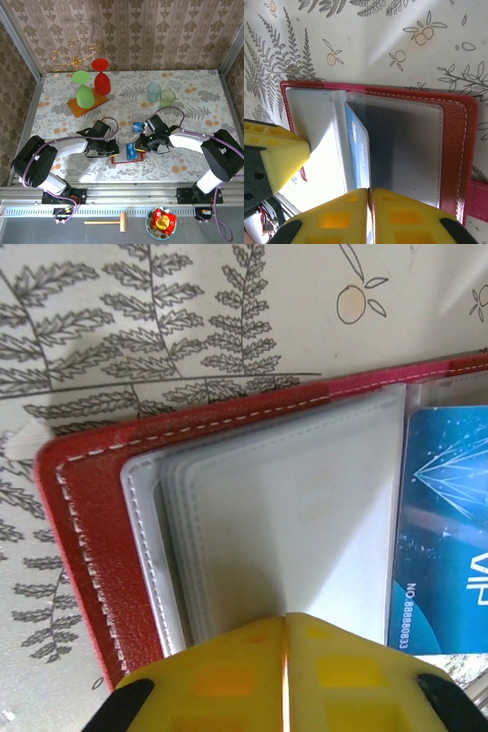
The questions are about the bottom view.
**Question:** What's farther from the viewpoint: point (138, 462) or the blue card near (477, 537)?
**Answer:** The blue card near (477, 537)

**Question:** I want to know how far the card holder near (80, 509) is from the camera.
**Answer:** 65 millimetres

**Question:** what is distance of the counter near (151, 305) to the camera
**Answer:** 65 millimetres

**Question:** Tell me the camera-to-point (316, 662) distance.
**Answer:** 68 millimetres

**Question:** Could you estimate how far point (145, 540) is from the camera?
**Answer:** 70 millimetres

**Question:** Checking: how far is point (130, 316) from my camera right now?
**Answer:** 64 millimetres

